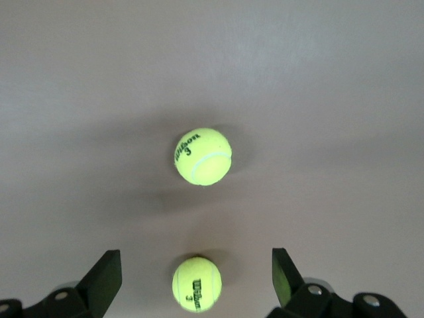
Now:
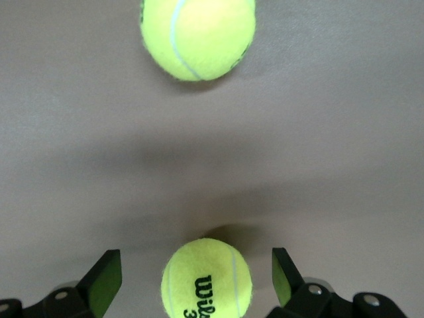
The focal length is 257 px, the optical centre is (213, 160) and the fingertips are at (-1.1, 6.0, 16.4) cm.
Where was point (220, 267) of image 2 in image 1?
[205, 275]
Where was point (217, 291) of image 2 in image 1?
[203, 288]
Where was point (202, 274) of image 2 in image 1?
[196, 278]
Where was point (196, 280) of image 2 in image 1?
[193, 281]
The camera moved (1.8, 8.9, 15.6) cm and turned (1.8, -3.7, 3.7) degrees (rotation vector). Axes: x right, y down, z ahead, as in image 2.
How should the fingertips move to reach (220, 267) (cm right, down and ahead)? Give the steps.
Match in image 1: (205, 275)
Lens distortion: small
Corrected for the turn = (205, 275) rotated by (-1.8, 3.7, -3.7) degrees = (229, 285)
Parallax in y = 285 - 267 = 18 px
Pixels from centre = 285 - 160 = 125 px
Depth = (focal length * move down - pixels from centre * move ahead) / parallax = (257 * 8.9 - 125 * 15.6) / 18 = (2287.3 - 1950) / 18 = 337.3 / 18 = 18.7 cm
Right of the camera = (x - centre x) * depth / focal length = (220 - 213) * 18.7 / 257 = 0.5 cm
Down from the camera = (y - centre y) * depth / focal length = (267 - 160) * 18.7 / 257 = 7.8 cm
From the fingertips = (right, down, depth) - fingertips = (0.5, 7.8, 18.7) - (-1.1, 6.0, 16.4) = (1.6, 1.8, 2.3) cm
If I closed now, would that point be between the fingertips? no
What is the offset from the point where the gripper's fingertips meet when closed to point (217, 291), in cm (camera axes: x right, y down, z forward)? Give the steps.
Match in image 1: (203, 288)
Lens distortion: small, but the shift is too small to rely on once the turn is undone
Estimated depth ~ 17.7 cm
Right of the camera ~ 0.3 cm
Down from the camera ~ 9.2 cm
From the fingertips = (right, down, depth) - fingertips = (0.3, 9.2, 17.7) - (-1.1, 6.0, 16.4) = (1.4, 3.2, 1.3) cm
If I closed now, would that point be between the fingertips? no
